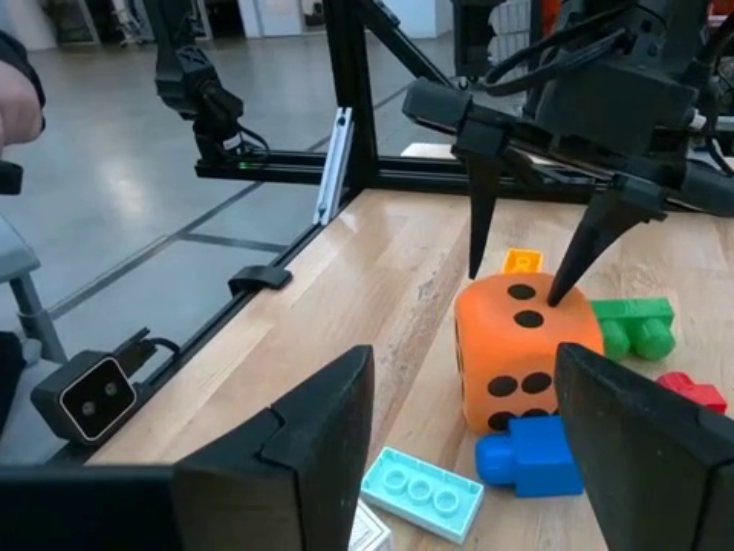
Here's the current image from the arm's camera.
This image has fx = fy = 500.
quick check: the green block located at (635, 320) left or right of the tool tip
right
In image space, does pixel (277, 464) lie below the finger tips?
yes
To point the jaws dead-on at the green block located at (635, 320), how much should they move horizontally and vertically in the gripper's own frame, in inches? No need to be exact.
right by 6 in / down by 4 in
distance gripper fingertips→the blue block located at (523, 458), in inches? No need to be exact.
7 in
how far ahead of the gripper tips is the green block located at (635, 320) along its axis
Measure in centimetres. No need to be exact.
23 cm
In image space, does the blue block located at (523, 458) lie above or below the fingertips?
below
